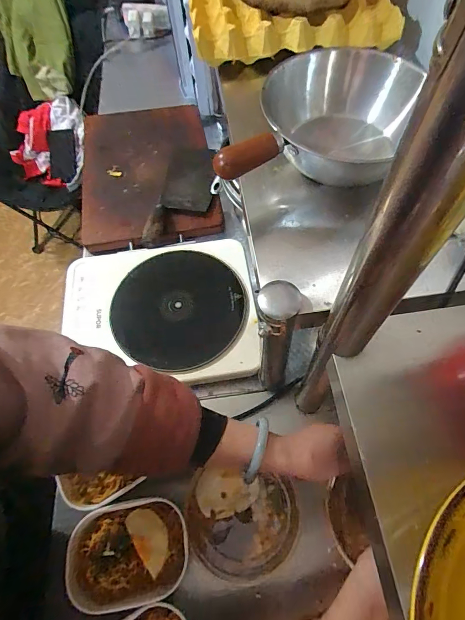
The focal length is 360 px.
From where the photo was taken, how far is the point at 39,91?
1.282 meters

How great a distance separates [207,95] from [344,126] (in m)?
0.514

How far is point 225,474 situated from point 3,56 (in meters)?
1.567

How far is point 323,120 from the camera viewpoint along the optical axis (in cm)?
42.1

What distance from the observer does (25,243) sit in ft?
5.584

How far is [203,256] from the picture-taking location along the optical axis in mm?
622

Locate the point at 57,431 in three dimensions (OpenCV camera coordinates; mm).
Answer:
(-143, 99, 306)

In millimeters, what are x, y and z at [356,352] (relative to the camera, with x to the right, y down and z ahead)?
(102, 35, 293)

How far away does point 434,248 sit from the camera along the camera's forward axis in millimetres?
172

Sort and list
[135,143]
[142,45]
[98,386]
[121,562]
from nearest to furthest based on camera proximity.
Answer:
[98,386] < [121,562] < [135,143] < [142,45]

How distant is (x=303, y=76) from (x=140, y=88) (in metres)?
0.885

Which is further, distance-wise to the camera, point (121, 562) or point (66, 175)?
point (66, 175)

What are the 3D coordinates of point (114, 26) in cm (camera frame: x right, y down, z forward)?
(-35.4, -85.5, 103.4)

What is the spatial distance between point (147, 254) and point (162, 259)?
0.097 feet

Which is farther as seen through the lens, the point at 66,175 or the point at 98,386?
the point at 66,175

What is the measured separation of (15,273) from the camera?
5.075ft

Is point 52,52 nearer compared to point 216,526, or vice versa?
point 216,526

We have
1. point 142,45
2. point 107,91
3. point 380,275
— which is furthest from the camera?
point 107,91

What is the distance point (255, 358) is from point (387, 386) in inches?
7.37

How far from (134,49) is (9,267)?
104.3cm

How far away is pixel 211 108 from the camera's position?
815 mm

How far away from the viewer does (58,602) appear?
0.547m

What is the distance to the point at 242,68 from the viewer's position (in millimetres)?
486
